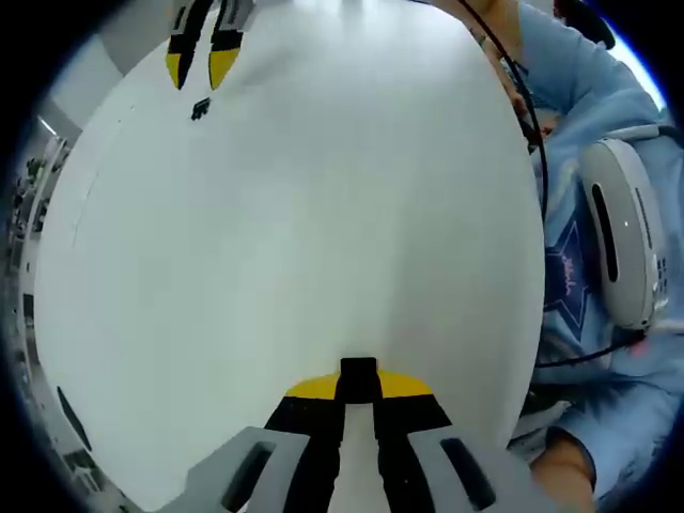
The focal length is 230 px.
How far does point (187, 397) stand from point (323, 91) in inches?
11.11

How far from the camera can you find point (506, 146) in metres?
0.161

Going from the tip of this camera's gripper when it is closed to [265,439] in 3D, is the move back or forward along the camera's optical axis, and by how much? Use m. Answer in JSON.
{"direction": "back", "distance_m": 0.075}

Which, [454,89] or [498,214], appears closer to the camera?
[498,214]

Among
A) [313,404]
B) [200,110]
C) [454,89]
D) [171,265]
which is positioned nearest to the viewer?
[313,404]

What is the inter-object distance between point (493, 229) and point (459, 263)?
4.4cm

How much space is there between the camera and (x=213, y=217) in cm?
13.7

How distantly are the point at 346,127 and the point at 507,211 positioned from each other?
0.145 metres

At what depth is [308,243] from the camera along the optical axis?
13.7 centimetres

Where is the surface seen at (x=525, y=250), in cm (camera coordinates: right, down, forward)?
(14.0, -1.5, 14.3)

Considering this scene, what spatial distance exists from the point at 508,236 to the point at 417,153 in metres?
0.095

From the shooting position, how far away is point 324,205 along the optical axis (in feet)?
0.462

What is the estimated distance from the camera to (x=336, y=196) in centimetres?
14.2

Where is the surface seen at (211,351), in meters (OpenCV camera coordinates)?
(-0.094, 0.055, 0.123)

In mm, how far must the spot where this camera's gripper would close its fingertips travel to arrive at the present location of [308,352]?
23

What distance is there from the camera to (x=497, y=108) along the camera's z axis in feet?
0.567

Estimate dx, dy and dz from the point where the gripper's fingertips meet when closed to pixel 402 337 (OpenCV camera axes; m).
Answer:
(0.033, -0.009, 0.005)

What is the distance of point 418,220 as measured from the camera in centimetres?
14.2

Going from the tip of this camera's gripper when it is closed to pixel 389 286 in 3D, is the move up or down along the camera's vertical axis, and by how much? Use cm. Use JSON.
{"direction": "up", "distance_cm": 4.0}

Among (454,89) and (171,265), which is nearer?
(171,265)

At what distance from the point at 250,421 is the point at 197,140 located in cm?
23.8

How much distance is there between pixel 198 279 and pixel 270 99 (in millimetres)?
171

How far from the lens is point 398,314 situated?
0.432 ft

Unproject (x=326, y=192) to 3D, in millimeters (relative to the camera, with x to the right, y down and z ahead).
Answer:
(-17, -50, 143)

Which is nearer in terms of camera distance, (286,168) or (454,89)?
(286,168)

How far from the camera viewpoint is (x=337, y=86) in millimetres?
163

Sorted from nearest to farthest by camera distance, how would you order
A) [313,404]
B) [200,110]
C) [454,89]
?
[313,404] < [200,110] < [454,89]
